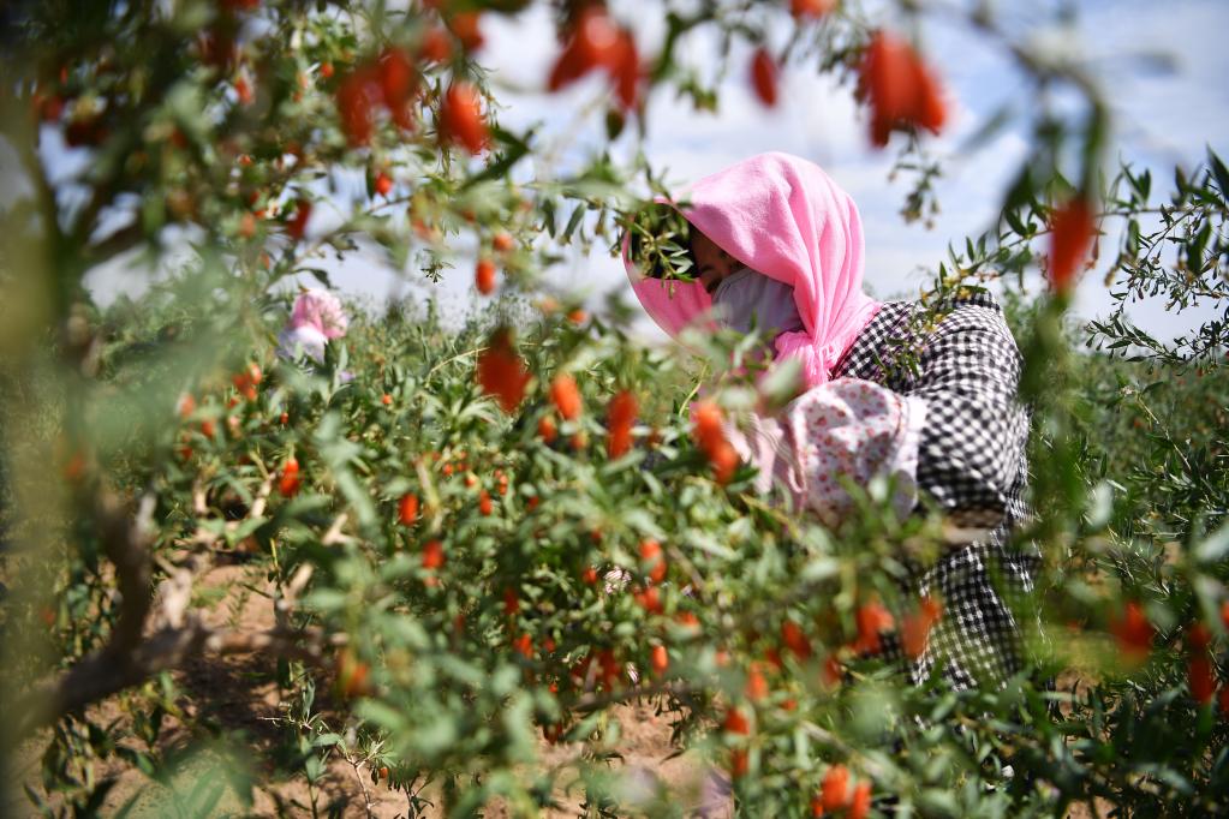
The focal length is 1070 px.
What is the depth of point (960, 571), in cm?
131.0
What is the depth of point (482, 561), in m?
1.02
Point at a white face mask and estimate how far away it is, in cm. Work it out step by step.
Pixel: (756, 304)
Endpoints: (715, 290), (801, 320)
Span in the image = sqrt((801 - 715)**2 + (320 - 290)**2) = 91 px
Physical span ~ 12.7 cm
Depth = focal length * physical span / span in the image = 1070 * 12.7 / 91 = 149.3 cm
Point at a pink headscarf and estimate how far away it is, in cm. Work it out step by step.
Pixel: (781, 250)
Endpoints: (680, 198), (873, 314)
Span in the image = sqrt((873 - 680)**2 + (314 - 198)**2) = 225 px
Physical span ~ 30.8 cm
Depth = focal length * physical span / span in the image = 1070 * 30.8 / 225 = 146.5 cm
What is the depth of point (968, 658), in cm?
131.2
